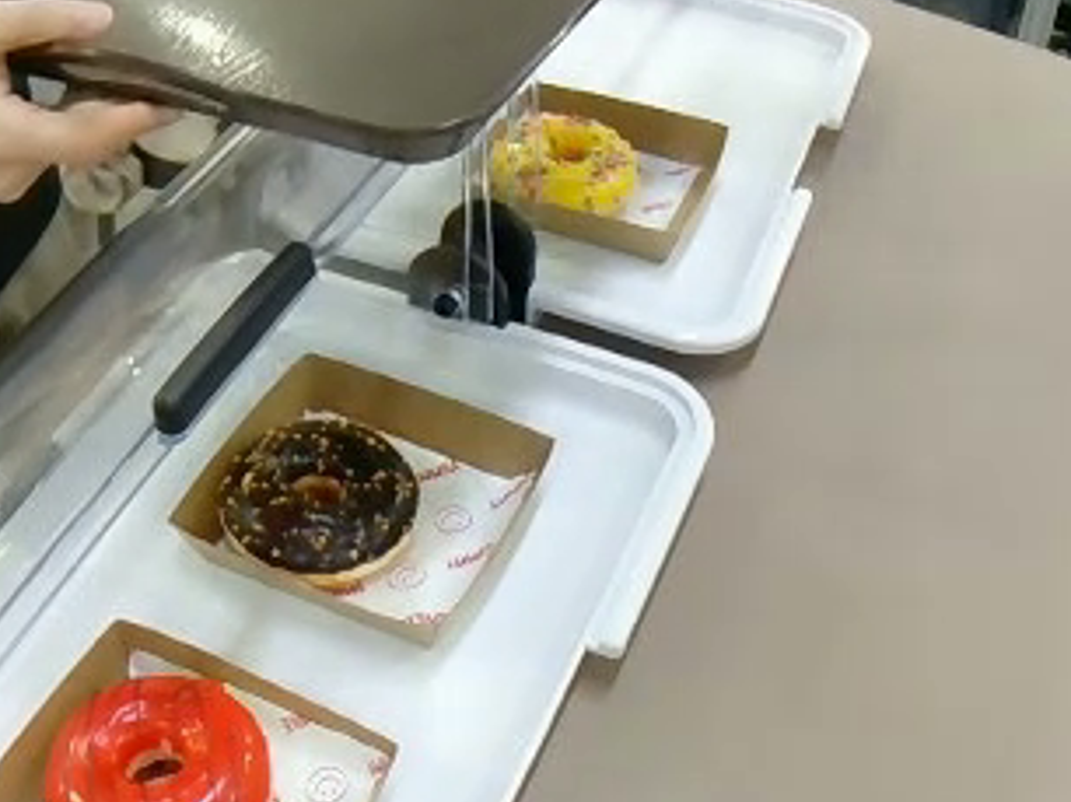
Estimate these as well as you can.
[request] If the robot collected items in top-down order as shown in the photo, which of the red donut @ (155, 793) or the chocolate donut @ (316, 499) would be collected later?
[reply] The red donut
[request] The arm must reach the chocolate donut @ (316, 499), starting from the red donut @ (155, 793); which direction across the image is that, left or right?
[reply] Right
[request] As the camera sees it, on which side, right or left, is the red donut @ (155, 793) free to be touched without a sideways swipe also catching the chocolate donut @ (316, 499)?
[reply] Left
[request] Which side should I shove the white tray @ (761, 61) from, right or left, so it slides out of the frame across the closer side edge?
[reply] Left
